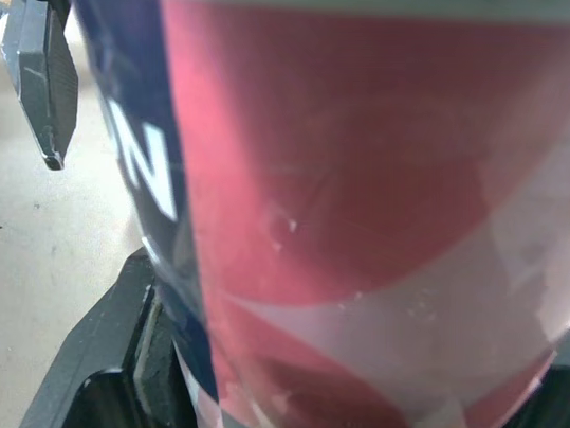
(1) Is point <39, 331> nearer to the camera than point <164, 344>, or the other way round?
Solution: It looks like point <164, 344> is nearer.
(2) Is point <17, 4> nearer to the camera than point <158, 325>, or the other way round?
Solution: It looks like point <158, 325> is nearer.
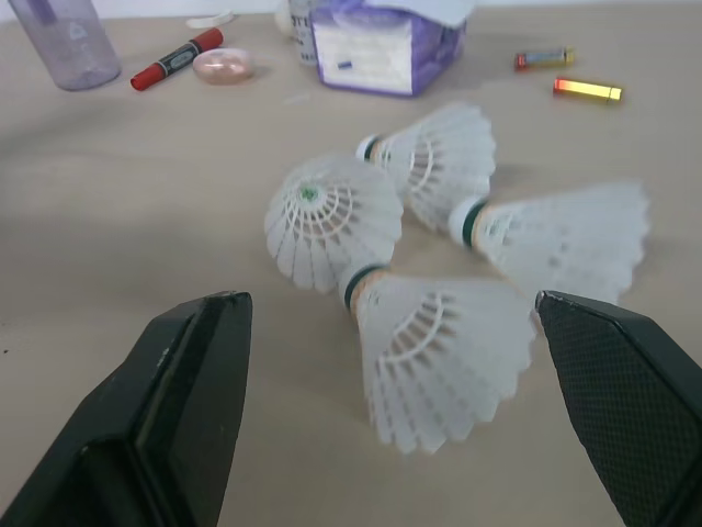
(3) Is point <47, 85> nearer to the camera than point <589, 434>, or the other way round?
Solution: It looks like point <589, 434> is nearer.
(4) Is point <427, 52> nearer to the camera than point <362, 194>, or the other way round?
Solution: It looks like point <362, 194> is nearer.
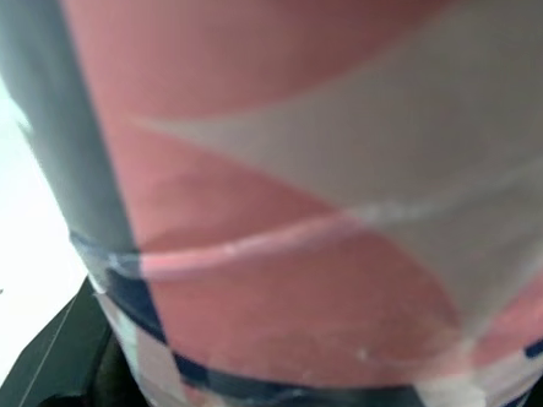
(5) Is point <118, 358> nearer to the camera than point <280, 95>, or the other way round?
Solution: It looks like point <280, 95> is nearer.
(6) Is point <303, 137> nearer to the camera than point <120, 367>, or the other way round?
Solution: It looks like point <303, 137> is nearer.
